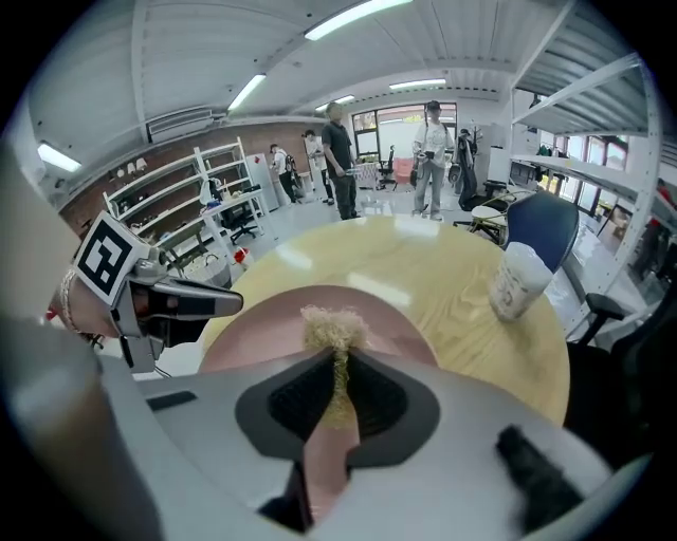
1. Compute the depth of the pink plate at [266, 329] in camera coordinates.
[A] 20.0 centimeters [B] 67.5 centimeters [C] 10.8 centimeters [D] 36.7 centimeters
[A]
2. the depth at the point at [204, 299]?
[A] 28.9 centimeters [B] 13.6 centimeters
[B]
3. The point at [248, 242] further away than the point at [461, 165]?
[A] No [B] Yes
[B]
